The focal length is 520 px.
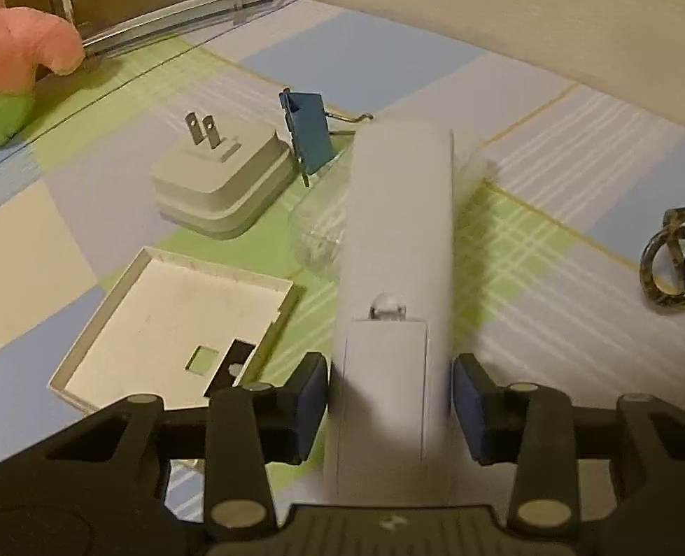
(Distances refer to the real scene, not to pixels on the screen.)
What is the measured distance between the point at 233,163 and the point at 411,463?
16.3cm

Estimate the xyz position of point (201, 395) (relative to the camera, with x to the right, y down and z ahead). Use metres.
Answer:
(-0.054, 0.045, 0.193)

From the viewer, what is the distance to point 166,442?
0.09 m

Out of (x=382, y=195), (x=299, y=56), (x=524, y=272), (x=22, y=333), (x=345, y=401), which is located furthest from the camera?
(x=299, y=56)

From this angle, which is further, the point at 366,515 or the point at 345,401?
the point at 345,401

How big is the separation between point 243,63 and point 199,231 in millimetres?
182

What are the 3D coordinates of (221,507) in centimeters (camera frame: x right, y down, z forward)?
(-1.7, 3.2, 6.6)

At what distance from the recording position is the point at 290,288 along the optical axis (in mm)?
209

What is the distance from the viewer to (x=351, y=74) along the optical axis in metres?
0.33

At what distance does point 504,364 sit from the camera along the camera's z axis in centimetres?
17.9

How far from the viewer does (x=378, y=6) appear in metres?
0.39

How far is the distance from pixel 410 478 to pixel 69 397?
151 mm

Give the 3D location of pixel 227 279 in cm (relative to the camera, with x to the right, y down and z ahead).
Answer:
(-5.1, 0.1, 22.9)

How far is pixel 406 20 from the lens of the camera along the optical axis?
374 mm

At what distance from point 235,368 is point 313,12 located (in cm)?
34.4

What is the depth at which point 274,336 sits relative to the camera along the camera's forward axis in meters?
0.20

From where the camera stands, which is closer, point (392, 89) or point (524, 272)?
point (524, 272)

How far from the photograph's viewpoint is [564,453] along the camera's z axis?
7.5 centimetres

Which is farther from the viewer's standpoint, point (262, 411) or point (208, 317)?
point (208, 317)

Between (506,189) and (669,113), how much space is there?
4.88 inches

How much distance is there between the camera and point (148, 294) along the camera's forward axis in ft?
0.76

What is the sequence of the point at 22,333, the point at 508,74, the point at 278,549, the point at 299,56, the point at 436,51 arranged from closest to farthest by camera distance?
the point at 278,549, the point at 22,333, the point at 508,74, the point at 436,51, the point at 299,56

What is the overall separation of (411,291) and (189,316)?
0.354 feet
